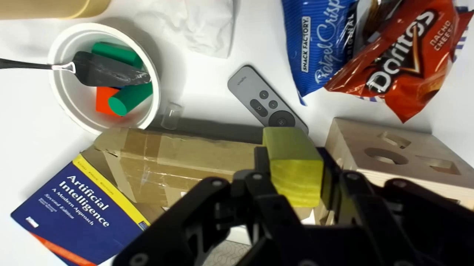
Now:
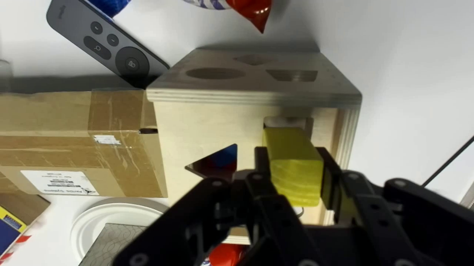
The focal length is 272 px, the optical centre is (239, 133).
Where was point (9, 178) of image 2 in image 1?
[167, 195]
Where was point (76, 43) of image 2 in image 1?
[244, 102]
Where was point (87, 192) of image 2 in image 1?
hidden
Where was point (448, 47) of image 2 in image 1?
out of view
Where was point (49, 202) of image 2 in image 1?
hidden
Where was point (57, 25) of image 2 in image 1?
[234, 89]
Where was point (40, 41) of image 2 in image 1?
[213, 96]
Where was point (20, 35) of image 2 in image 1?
[200, 90]
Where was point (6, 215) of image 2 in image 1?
[142, 221]
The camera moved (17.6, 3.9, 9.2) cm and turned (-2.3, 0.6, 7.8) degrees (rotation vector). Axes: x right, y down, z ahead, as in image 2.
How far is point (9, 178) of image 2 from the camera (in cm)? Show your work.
In image 1: (167, 195)
Lens distortion: small
Corrected for the turn = (167, 195) rotated by (2.3, -0.6, -7.8) degrees = (173, 193)
Shift in x = 173 − 9 = 164 px
Pixels from centre = 173 − 239 = -66 px
Depth = (focal length × move right − pixels from centre × move ahead) / shift = (272 × 17.6 − (-66) × 9.2) / 164 = (4787.2 − (-607.2)) / 164 = 5394.4 / 164 = 32.9 cm
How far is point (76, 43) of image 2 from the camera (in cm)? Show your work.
In image 1: (244, 102)
Lens distortion: small
Corrected for the turn = (244, 102) rotated by (2.3, -0.6, -7.8) degrees = (236, 91)
Shift in x = 236 − 76 = 160 px
Pixels from centre = 236 − 239 = -3 px
Depth = (focal length × move right − pixels from centre × move ahead) / shift = (272 × 17.6 − (-3) × 9.2) / 160 = (4787.2 − (-27.6)) / 160 = 4814.8 / 160 = 30.1 cm
